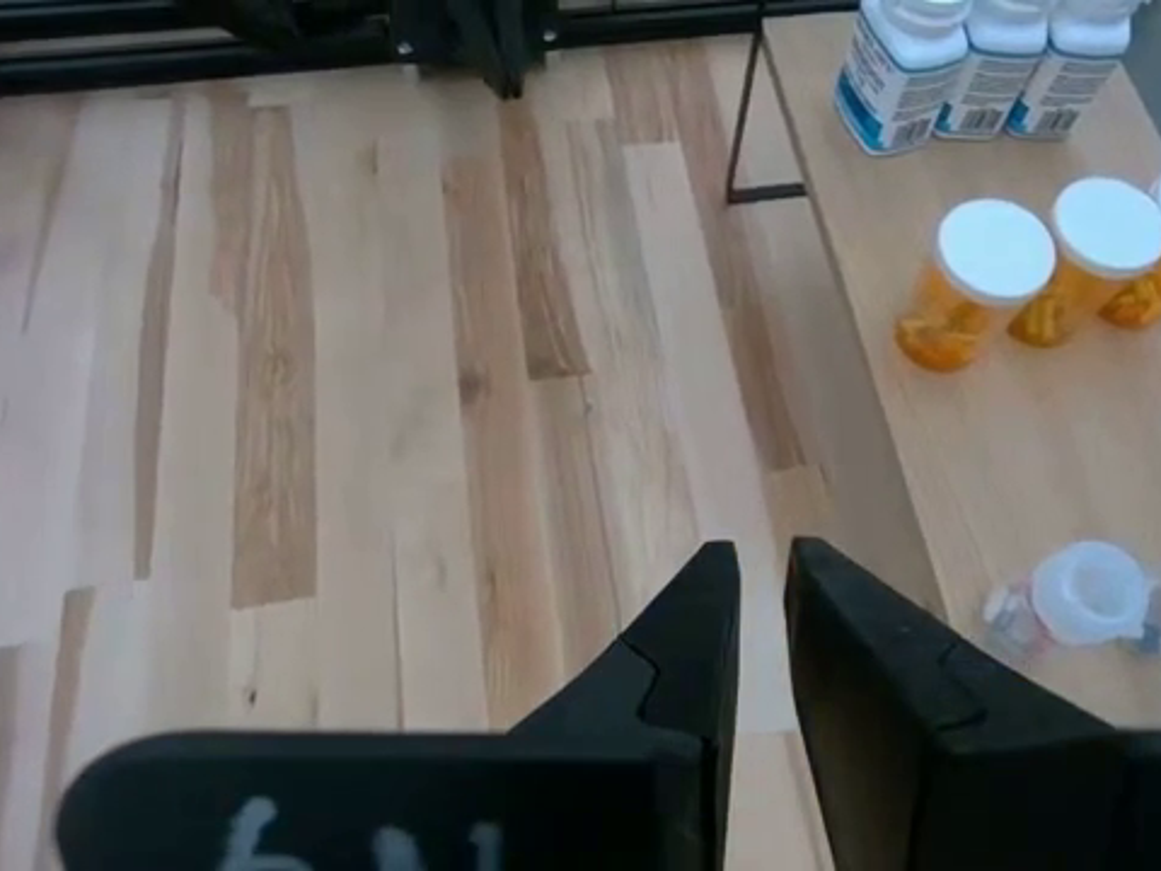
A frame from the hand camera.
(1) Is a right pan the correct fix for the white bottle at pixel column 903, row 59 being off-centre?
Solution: Yes.
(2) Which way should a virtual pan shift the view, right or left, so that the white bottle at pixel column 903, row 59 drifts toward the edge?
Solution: Left.
